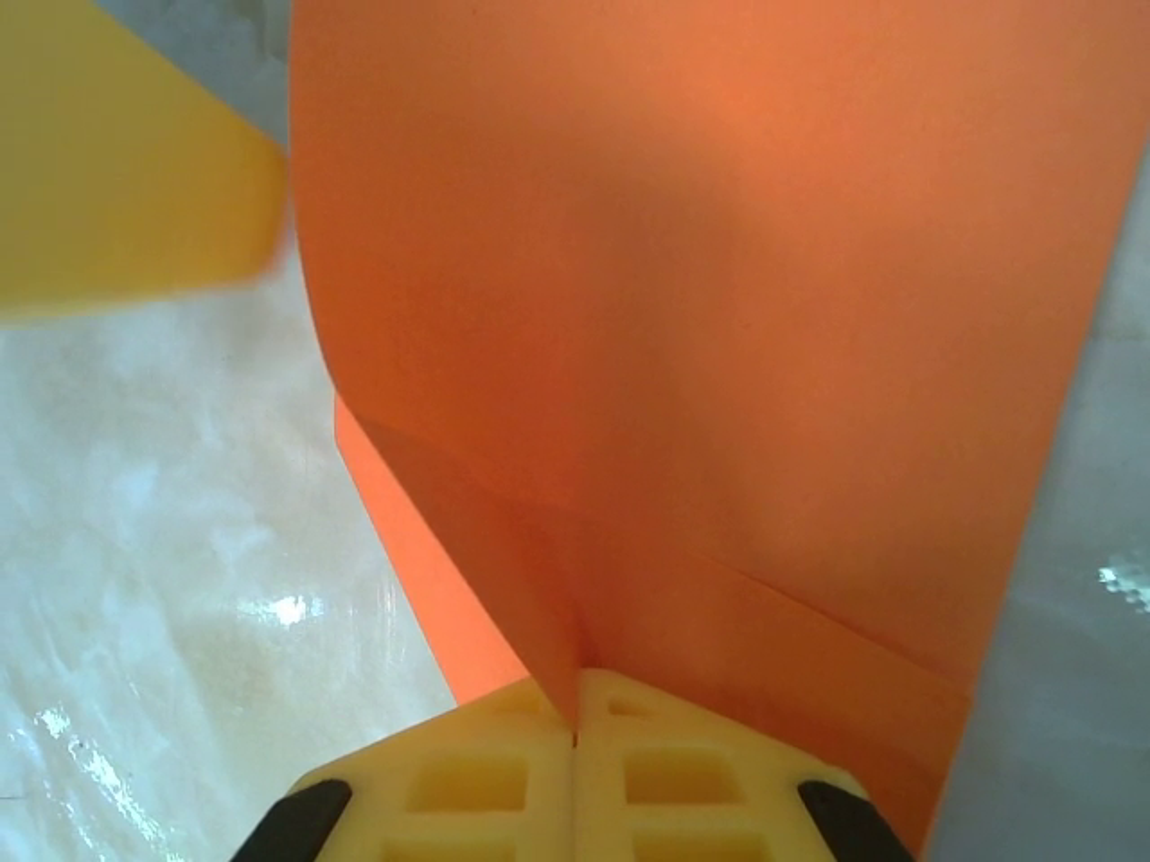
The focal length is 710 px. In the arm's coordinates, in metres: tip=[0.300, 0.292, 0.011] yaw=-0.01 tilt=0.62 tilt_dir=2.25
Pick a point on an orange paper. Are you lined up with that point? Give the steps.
Orange paper: pixel (705, 295)
Where the gripper would land if lowered vertically: (589, 698)
Offset right in the picture: about 0.017 m
Offset up in the picture: about 0.053 m
Picture right, in the arm's axes = (cos(yaw), sin(yaw)) = (cos(-0.01), sin(-0.01)) = (1.000, -0.010)
Picture up, in the arm's axes = (-sin(yaw), cos(yaw)) = (0.010, 1.000)
Move = offset right * picture right + offset up * picture up = 0.017 * (1.000, -0.010) + 0.053 * (0.010, 1.000) = (0.018, 0.053) m
Target = tip + move = (0.300, 0.292) + (0.018, 0.053) = (0.318, 0.345) m
Distance to move = sqrt(0.018^2 + 0.053^2) = 0.056 m
Lined up (within 0.02 m)? 0.056 >= 0.02, so no
